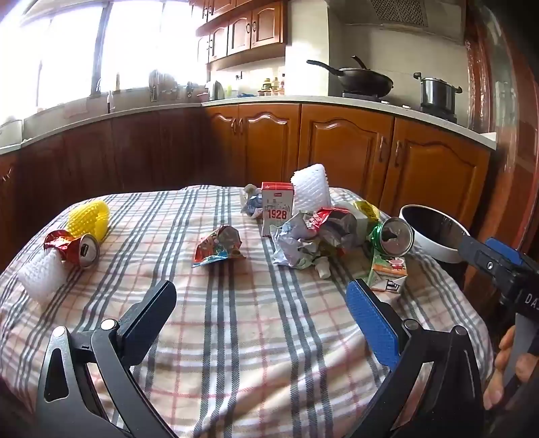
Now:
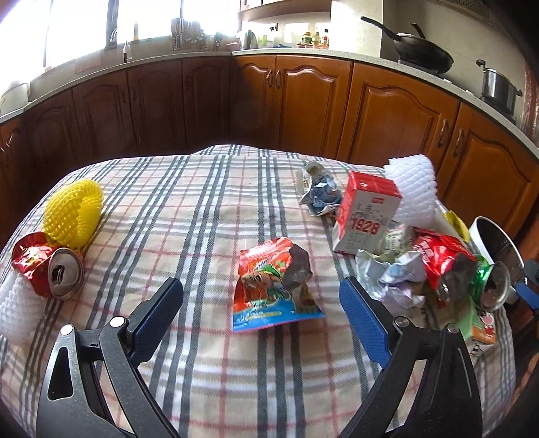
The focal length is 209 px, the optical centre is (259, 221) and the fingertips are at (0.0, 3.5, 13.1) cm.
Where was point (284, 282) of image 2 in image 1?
[220, 239]
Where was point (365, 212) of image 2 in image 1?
[273, 204]
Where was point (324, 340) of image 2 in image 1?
[250, 278]
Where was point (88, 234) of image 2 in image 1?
[101, 236]
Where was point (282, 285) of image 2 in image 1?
[218, 241]
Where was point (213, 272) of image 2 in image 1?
[183, 248]
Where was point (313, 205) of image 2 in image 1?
[248, 211]
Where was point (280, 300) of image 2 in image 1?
[219, 252]
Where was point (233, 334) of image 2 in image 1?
[193, 276]
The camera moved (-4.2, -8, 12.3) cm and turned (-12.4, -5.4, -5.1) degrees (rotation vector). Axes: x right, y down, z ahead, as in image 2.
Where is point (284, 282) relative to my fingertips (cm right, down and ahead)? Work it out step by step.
Match in image 1: (220, 239)
Lens distortion: small
Without the rotation = (220, 239) rotated by (12.4, 5.4, 5.1) degrees = (241, 191)
Shift in y = 191 - 282 = -91 px
Pixels from centre = 191 - 221 = -30 px
Depth = (focal length · move down - pixels from centre · move ahead) / shift = (209 · (-8) - (-30) · 12.3) / (-91) = (-1672 - (-369)) / (-91) = -1303 / (-91) = 14.3 cm
Right of the camera ≈ 1.8 cm
Down from the camera ≈ 4.4 cm
From the fingertips = (right, down, depth) - fingertips = (1.8, 4.4, 14.3) - (0.0, 3.5, 13.1) = (1.8, 0.9, 1.2) cm
Between the fingers? maybe
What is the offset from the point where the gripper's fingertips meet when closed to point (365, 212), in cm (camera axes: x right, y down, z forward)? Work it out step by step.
Match in image 1: (273, 204)
Lens distortion: too large to triangulate
Depth ≈ 17.2 cm
Right of the camera ≈ 9.6 cm
Down from the camera ≈ -0.8 cm
From the fingertips = (right, down, depth) - fingertips = (9.6, -0.8, 17.2) - (0.0, 3.5, 13.1) = (9.6, -4.3, 4.1) cm
Between the fingers? no
